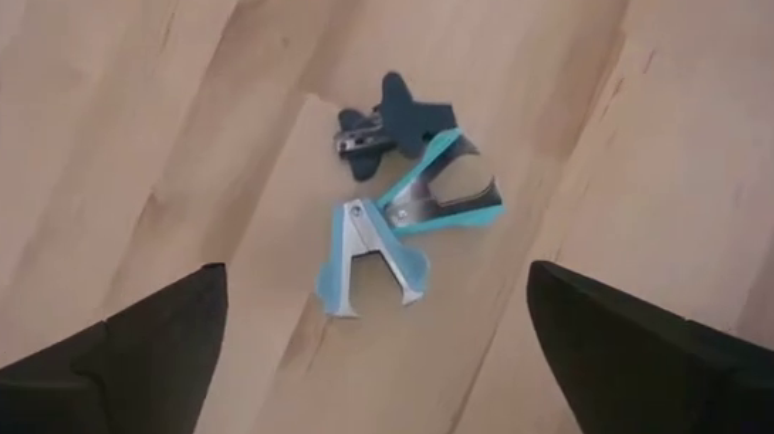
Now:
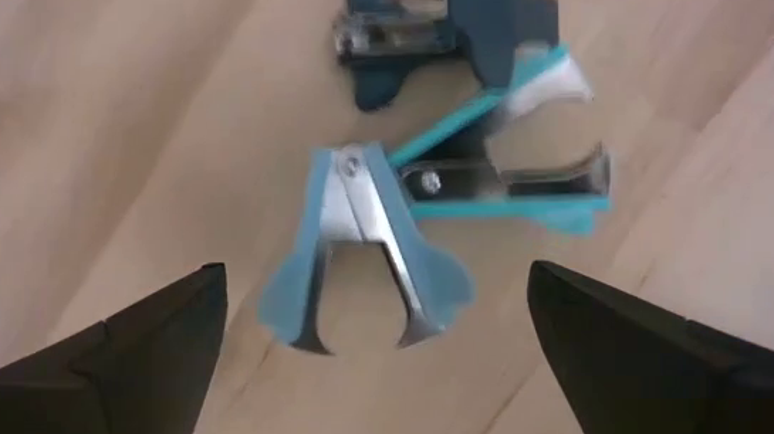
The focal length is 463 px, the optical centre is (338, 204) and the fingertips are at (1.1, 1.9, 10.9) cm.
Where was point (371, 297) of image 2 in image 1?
[381, 291]
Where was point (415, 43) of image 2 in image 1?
[380, 140]
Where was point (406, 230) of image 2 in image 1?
[391, 242]
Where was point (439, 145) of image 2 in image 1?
[403, 193]
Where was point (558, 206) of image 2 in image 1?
[475, 214]
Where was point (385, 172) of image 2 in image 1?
[374, 211]
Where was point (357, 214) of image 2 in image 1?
[362, 238]
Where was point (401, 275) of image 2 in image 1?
[392, 268]
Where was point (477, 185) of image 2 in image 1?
[427, 211]
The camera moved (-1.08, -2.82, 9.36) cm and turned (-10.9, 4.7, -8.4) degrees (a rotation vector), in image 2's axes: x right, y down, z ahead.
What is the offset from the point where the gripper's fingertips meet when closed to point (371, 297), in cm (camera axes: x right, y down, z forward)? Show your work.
Match in image 1: (381, 291)
Lens distortion: small
Corrected for the turn = (381, 291) rotated by (10.9, -4.7, 8.4) degrees = (336, 204)
Parallax in y = 204 − 297 = -93 px
Pixels from centre = 204 − 204 = 0 px
Depth = (focal length × move down − pixels from centre × move ahead) / parallax = (463 × (-2.82) − 0 × 9.36) / (-93) = (-1305.66 − 0) / (-93) = -1305.66 / (-93) = 14.0 cm
Right of the camera = (x − centre x) × depth / focal length = (371 − 338) × 14.0 / 463 = 1.0 cm
Down from the camera = (y − centre y) × depth / focal length = (297 − 204) × 14.0 / 463 = 2.8 cm
From the fingertips = (right, down, depth) − fingertips = (1.0, 2.8, 14.0) − (1.1, 1.9, 10.9) = (-0.1, 0.9, 3.1) cm
Would the fingertips close on that exact spot? no
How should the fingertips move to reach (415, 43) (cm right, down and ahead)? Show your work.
Match in image 1: (380, 140)
Lens distortion: small
Corrected for the turn = (380, 140) rotated by (10.9, -4.7, 8.4) degrees = (359, 52)
Parallax in x = 359 − 415 = -56 px
Pixels from centre = 359 − 338 = 21 px
Depth = (focal length × move right − pixels from centre × move ahead) / parallax = (463 × (-1.08) − 21 × 9.36) / (-56) = (-500.04 − 196.56) / (-56) = -696.6 / (-56) = 12.4 cm
Right of the camera = (x − centre x) × depth / focal length = (415 − 338) × 12.4 / 463 = 2.1 cm
Down from the camera = (y − centre y) × depth / focal length = (43 − 204) × 12.4 / 463 = -4.3 cm
From the fingertips = (right, down, depth) − fingertips = (2.1, -4.3, 12.4) − (1.1, 1.9, 10.9) = (1.0, -6.2, 1.5) cm
Would the fingertips close on that exact spot? no
